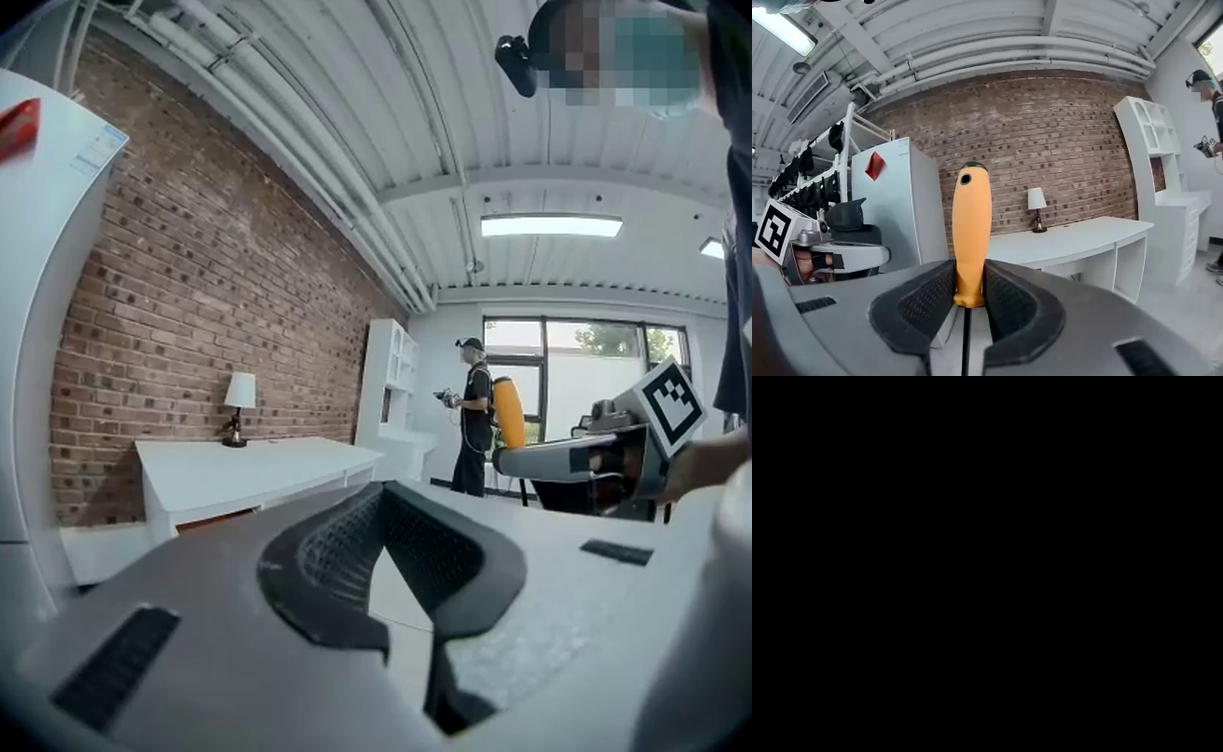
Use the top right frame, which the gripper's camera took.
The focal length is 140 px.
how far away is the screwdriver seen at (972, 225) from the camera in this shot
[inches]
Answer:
Roughly 3.9 inches.
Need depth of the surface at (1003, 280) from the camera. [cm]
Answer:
Roughly 8.1 centimeters.
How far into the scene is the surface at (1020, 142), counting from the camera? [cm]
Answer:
Roughly 138.8 centimeters.
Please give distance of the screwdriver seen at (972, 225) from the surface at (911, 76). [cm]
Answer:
Roughly 190.9 centimeters.
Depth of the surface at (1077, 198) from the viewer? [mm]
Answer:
Roughly 1326 millimeters.
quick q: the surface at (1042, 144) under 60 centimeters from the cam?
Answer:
No.
